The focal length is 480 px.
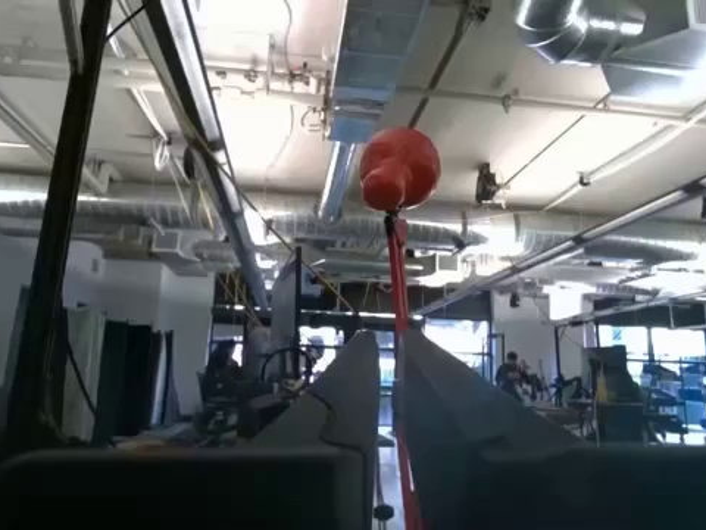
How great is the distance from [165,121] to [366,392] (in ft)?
12.074

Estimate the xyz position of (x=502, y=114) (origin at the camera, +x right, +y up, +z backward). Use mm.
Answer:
(945, 954, -3049)

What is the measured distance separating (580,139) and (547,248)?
4.353 feet

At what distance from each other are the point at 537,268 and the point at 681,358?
1614 millimetres

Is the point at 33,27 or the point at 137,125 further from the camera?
the point at 137,125

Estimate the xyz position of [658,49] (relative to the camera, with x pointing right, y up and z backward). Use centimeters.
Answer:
(127.6, 90.1, -201.1)

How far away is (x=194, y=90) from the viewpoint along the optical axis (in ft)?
7.421

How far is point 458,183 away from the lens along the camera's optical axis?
12.813 ft

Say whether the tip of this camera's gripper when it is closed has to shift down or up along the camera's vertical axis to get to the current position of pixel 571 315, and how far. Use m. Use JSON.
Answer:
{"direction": "down", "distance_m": 0.516}

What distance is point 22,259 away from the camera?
5.139 meters

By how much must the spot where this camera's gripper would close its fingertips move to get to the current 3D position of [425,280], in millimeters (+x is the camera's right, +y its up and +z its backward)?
(757, -145, -4967)

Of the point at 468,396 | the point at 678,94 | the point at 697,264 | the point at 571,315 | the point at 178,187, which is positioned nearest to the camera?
the point at 468,396

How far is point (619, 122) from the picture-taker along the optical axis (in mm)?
3077

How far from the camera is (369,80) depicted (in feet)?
7.769

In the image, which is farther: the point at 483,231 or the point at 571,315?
the point at 571,315

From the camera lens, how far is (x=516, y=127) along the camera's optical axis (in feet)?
10.416

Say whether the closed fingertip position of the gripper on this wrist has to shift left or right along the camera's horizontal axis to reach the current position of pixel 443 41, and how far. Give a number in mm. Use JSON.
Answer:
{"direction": "right", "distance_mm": 459}

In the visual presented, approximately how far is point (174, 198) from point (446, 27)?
2.758 metres

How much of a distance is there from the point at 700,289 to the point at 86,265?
6.420 metres

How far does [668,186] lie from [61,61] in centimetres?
430.7

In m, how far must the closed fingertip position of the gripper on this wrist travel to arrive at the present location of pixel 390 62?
2.337

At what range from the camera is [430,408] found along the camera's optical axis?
8.0 centimetres

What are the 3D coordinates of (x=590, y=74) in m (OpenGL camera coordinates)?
(1.326, 1.063, -2.684)

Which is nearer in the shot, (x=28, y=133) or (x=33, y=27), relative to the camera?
(x=33, y=27)

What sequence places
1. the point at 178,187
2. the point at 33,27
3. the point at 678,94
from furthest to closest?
the point at 178,187 > the point at 33,27 > the point at 678,94

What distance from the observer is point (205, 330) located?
5344mm

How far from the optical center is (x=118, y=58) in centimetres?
263.5
